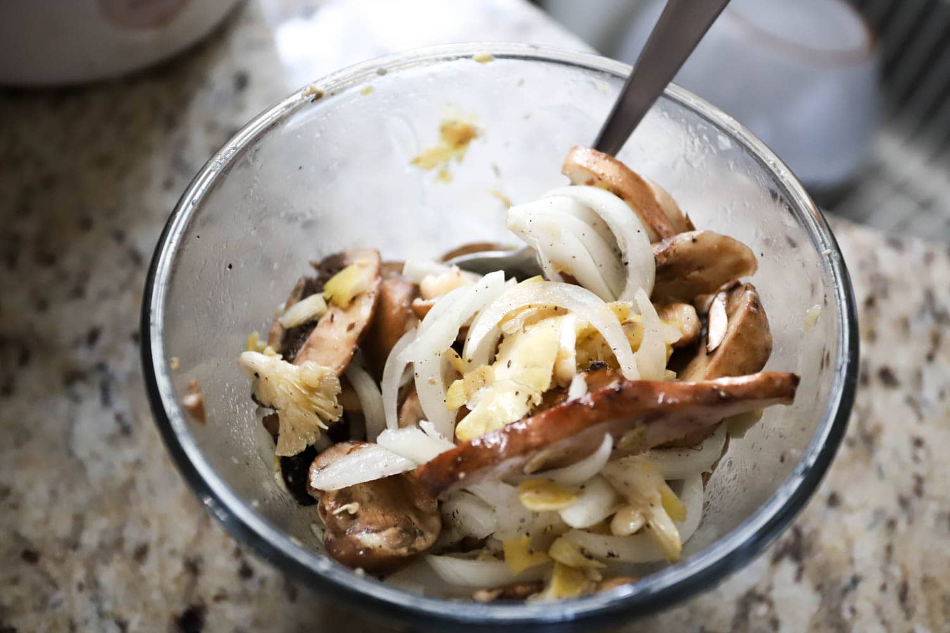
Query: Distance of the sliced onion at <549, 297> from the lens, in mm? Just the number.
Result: 267
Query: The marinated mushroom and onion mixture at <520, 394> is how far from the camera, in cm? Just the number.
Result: 25.0
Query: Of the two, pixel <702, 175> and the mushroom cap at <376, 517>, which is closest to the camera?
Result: mushroom cap at <376, 517>
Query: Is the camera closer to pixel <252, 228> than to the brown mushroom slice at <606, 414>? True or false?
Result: false
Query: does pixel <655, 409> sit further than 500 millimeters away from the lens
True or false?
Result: false
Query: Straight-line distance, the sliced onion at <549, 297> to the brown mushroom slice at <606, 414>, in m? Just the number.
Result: 0.038
